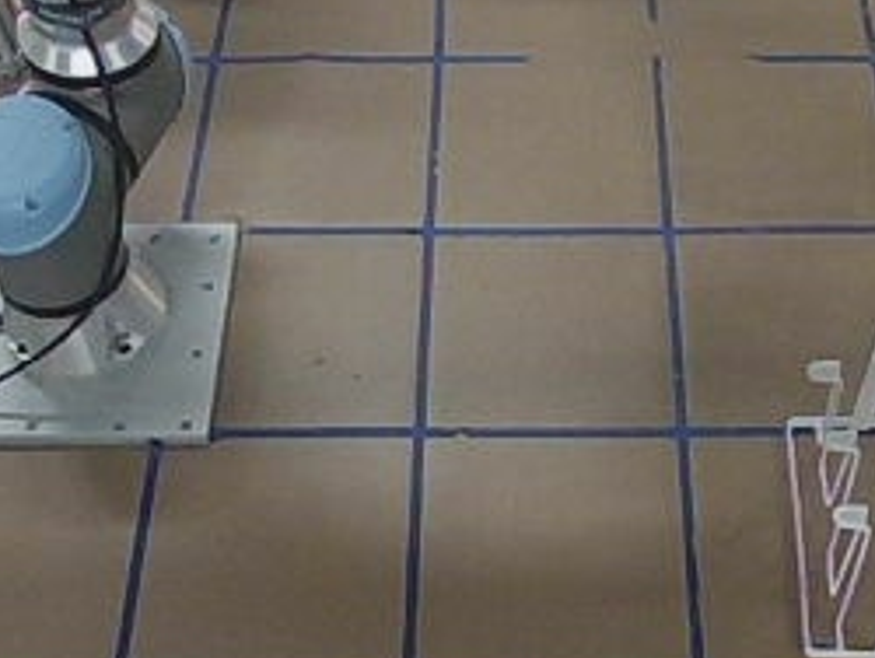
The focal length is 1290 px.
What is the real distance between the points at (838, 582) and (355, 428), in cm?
45.3
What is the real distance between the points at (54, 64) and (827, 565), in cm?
76.6
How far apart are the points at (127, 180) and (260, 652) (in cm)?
41.9
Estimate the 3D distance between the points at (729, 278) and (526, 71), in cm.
35.0
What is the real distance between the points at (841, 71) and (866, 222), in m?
0.212
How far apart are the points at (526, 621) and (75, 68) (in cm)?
58.7
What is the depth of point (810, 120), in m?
1.374
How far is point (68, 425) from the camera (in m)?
1.177
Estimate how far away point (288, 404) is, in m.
1.198
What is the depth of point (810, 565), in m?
1.110
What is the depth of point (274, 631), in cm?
108.6
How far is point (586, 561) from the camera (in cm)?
111.7
